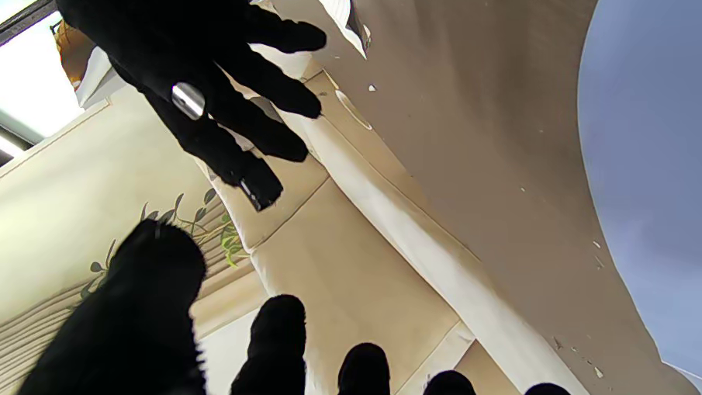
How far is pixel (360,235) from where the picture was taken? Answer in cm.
It's roughly 72.7 centimetres from the lens.
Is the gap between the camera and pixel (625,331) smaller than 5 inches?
no
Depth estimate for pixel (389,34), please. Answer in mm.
378 millimetres or so.
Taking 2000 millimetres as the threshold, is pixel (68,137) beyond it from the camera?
no
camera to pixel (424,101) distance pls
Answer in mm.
392 millimetres or so.
